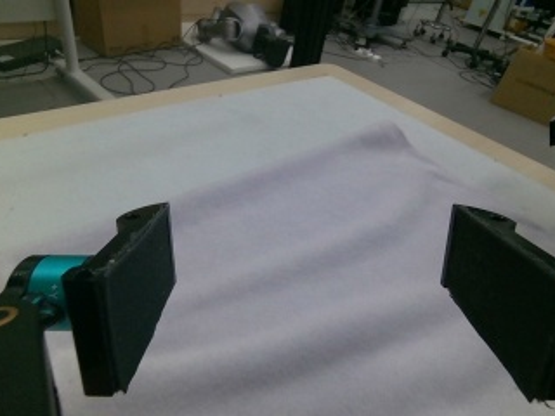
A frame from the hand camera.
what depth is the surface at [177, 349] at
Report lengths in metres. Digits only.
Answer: 0.19
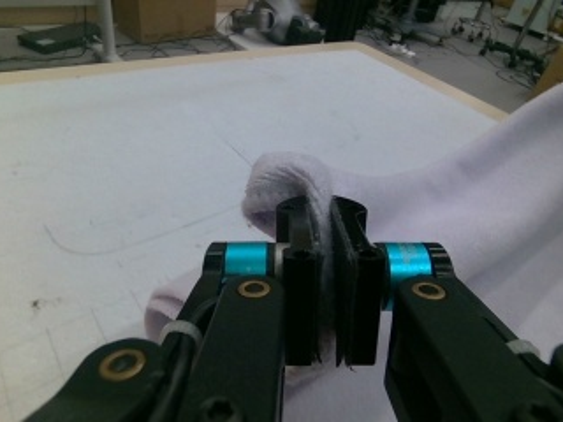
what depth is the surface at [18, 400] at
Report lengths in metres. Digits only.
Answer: 0.15
